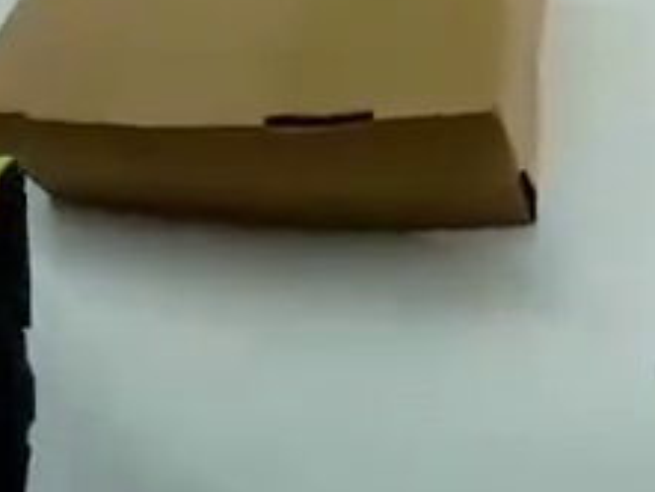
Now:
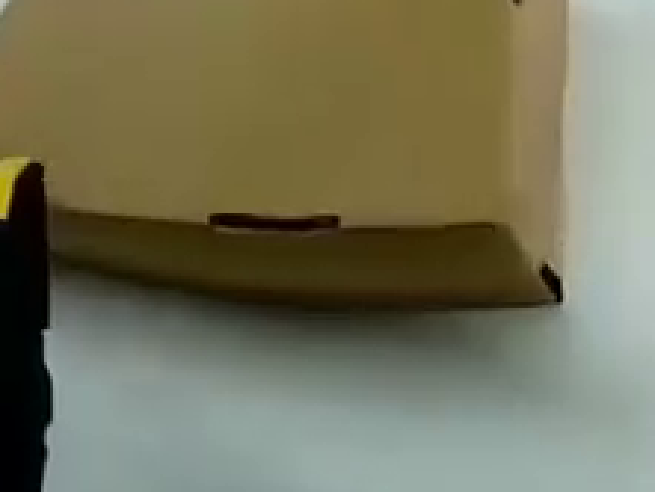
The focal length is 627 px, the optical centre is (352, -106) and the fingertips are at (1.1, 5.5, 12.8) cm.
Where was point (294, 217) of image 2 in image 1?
[331, 115]
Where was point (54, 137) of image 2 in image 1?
[81, 79]
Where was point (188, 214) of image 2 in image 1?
[226, 121]
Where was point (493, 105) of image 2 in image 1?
[490, 37]
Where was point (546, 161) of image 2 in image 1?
[527, 98]
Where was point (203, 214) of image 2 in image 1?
[252, 121]
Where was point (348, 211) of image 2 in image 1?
[375, 108]
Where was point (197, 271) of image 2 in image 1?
[209, 196]
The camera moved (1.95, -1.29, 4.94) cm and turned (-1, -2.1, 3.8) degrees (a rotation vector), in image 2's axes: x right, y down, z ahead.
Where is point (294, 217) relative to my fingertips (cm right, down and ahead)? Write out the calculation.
Same point in image 1: (331, 115)
Lens distortion: too large to triangulate
Depth by eye: about 14.0 cm
Right of the camera: about -1.4 cm
Down from the camera: about 8.0 cm
Offset = (right, down, depth) - fingertips = (-1.4, 8.0, 14.0) - (1.1, 5.5, 12.8) = (-2.5, 2.5, 1.2) cm
Between the fingers? no
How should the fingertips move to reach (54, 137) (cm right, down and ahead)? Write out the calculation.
Same point in image 1: (81, 79)
Lens distortion: too large to triangulate
Depth by eye: about 20.7 cm
Right of the camera: about -11.4 cm
Down from the camera: about 9.3 cm
Offset = (right, down, depth) - fingertips = (-11.4, 9.3, 20.7) - (1.1, 5.5, 12.8) = (-12.5, 3.8, 7.9) cm
Between the fingers? no
